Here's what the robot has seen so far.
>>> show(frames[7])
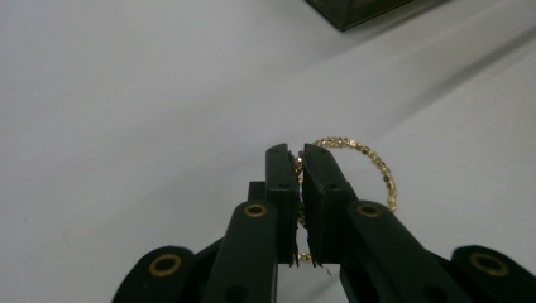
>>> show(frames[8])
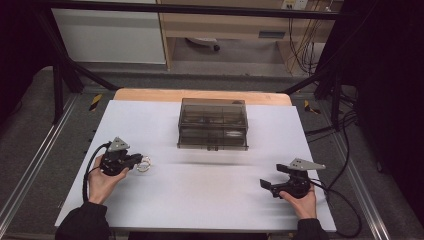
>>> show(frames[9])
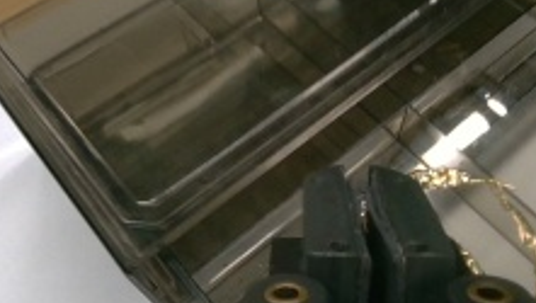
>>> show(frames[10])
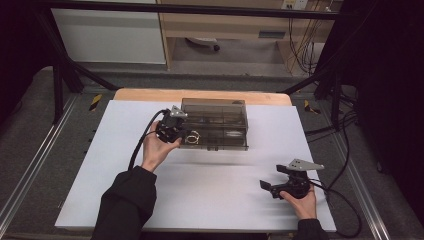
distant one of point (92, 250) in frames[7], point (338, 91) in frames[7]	point (338, 91) in frames[7]
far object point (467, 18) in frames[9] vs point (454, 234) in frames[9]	point (454, 234) in frames[9]
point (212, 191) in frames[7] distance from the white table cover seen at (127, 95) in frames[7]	3.6 inches
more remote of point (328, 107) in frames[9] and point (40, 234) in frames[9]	point (40, 234) in frames[9]
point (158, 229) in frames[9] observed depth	4.3 inches
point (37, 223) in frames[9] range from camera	9.1 inches
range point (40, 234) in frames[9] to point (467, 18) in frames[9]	7.4 inches
